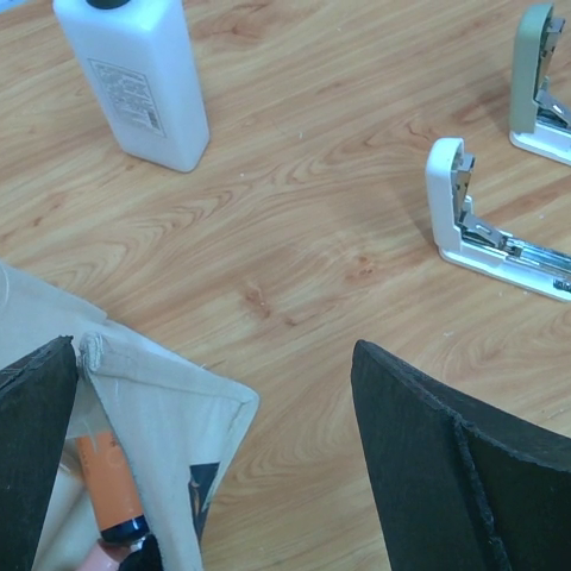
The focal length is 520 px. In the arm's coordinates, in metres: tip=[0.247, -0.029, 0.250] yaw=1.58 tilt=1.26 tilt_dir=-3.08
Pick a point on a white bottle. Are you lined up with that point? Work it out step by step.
White bottle: pixel (129, 38)
Spot straight below the gripper: (261, 432)
Offset right in the picture ≈ -0.068 m
Offset up in the picture ≈ 0.223 m
Picture right, in the arm's axes = (cos(yaw), sin(yaw)) = (cos(1.58), sin(1.58)) = (-0.009, 1.000)
Picture up, in the arm's axes = (-sin(yaw), cos(yaw)) = (-1.000, -0.009)
Move = offset right × picture right + offset up × picture up = -0.068 × (-0.009, 1.000) + 0.223 × (-1.000, -0.009) = (-0.222, -0.070) m
Target = tip + move = (0.247, -0.029) + (-0.222, -0.070) = (0.025, -0.099) m
Length of the move = √((-0.222)² + (-0.070)²) = 0.233 m
Lined up (within 0.02 m)? 0.233 ≥ 0.02, so no
